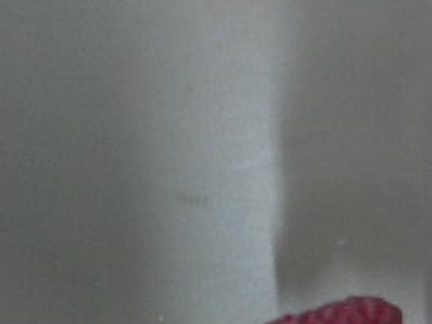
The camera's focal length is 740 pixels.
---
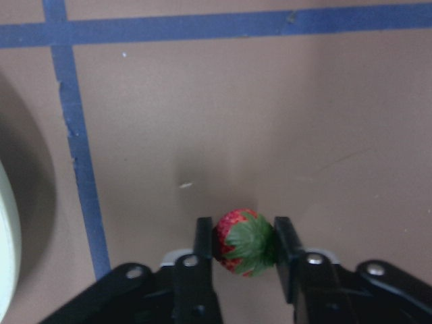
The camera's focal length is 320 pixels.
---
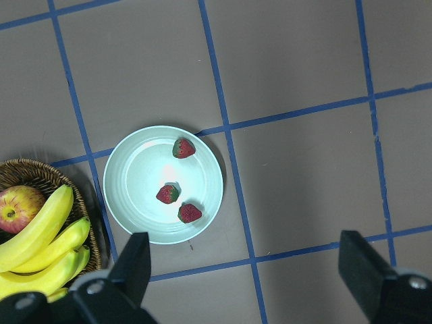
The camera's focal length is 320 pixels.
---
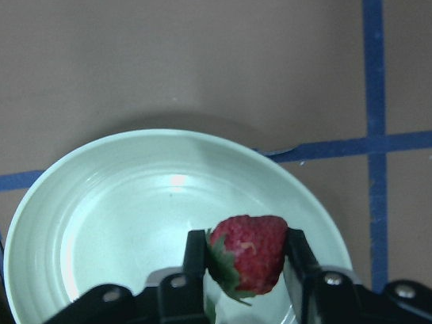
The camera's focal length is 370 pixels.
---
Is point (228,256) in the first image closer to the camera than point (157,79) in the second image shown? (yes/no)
no
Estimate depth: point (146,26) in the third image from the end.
13.4 centimetres
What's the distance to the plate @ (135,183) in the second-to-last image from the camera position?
53.5 centimetres
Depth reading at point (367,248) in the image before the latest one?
12.3 centimetres
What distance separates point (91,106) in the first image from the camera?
17.5 centimetres
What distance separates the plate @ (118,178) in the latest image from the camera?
21.1 centimetres
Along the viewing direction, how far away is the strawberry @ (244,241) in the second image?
14.2 centimetres
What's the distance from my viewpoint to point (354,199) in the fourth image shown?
20.9 centimetres
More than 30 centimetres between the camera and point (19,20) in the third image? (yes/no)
yes
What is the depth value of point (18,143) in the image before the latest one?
53.6 centimetres
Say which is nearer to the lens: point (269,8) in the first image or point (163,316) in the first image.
point (269,8) in the first image
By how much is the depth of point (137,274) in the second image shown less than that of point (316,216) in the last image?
8.4 centimetres
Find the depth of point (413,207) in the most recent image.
20.6 centimetres
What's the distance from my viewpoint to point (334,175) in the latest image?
20.6 centimetres
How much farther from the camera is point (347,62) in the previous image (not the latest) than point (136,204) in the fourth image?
28.5 centimetres
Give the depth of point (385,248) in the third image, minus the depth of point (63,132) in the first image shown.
36.5 centimetres
